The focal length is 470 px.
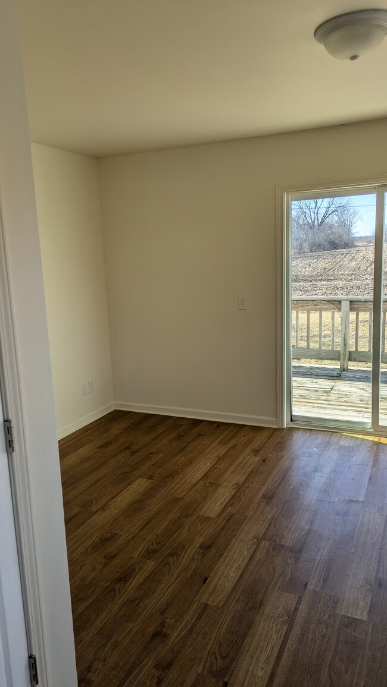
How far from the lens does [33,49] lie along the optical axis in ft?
7.00

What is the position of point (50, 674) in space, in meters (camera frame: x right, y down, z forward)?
(-0.47, 1.09, 1.57)

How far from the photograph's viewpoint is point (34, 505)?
148 cm

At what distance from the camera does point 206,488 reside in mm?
3215

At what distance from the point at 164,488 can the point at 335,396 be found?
6.09 ft

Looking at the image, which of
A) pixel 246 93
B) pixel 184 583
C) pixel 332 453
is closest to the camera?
pixel 184 583

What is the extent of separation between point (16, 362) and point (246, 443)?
287cm

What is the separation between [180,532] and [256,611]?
0.72 m

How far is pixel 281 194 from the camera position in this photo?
13.0 ft

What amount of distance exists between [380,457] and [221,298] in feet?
6.17

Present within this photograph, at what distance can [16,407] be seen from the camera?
55.6 inches

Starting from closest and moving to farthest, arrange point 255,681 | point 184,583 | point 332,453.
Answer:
point 255,681
point 184,583
point 332,453

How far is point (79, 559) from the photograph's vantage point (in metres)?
2.49

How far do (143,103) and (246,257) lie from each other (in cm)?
166

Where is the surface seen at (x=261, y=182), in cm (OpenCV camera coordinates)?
(58, -137, 404)

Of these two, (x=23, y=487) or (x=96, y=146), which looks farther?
(x=96, y=146)

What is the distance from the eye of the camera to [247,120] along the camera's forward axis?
11.3 ft

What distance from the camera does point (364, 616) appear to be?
203 centimetres

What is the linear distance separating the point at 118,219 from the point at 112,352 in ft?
4.45

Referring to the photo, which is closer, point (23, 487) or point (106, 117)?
point (23, 487)

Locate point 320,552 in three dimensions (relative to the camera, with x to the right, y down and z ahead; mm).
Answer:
(664, 1092, 2479)

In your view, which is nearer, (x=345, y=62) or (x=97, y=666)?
(x=97, y=666)

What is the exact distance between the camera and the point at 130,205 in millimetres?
4566
